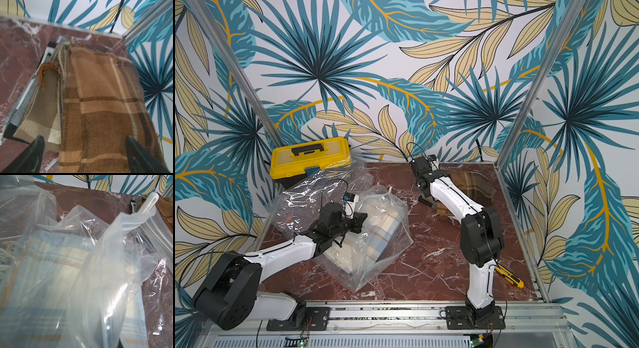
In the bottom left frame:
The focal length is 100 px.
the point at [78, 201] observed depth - 34.4 centimeters
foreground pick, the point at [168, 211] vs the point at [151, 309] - the point at [151, 309]
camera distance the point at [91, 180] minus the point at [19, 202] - 12.1 centimeters
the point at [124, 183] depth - 44.3 centimeters
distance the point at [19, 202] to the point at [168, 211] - 48.6 centimeters
